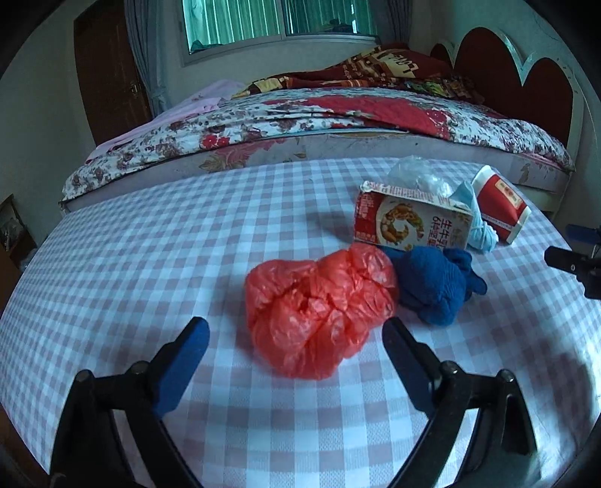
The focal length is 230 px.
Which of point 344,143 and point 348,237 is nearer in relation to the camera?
point 348,237

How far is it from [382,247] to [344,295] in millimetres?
93

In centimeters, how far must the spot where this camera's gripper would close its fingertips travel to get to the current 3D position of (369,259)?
6.2

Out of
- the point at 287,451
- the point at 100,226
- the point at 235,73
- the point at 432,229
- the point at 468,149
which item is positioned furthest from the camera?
the point at 235,73

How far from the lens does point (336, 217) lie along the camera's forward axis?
253mm

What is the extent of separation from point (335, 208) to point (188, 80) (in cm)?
193.1

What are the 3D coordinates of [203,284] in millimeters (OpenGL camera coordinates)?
(-85, -27, -203)

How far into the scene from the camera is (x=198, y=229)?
268 mm

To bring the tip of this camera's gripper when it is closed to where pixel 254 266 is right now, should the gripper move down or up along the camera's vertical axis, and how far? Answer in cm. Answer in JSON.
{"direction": "up", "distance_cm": 2.5}

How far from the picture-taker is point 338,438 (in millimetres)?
103

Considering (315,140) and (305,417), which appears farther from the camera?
(315,140)

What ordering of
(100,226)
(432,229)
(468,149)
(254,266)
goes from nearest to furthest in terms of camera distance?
(432,229)
(254,266)
(100,226)
(468,149)

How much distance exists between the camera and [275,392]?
130 mm

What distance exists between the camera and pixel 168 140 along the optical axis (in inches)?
16.06

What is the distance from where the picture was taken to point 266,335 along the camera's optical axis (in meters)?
0.123

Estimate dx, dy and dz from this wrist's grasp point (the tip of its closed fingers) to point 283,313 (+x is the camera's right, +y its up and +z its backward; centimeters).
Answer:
(-0.5, 0.3, 0.7)

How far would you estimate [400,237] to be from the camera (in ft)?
0.624

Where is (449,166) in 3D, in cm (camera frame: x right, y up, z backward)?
(28.9, 16.5, -32.9)

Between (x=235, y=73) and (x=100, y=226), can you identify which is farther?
(x=235, y=73)

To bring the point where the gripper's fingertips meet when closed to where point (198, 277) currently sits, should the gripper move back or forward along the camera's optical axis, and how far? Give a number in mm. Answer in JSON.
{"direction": "forward", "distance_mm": 80}

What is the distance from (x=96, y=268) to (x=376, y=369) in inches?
13.92

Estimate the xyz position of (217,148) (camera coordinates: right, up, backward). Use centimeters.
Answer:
(-15.5, 21.9, -41.6)

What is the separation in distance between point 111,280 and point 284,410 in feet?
0.811

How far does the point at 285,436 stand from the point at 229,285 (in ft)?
0.442

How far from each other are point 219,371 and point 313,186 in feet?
0.838

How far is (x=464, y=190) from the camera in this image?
6.79 inches

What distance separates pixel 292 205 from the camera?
0.921 feet
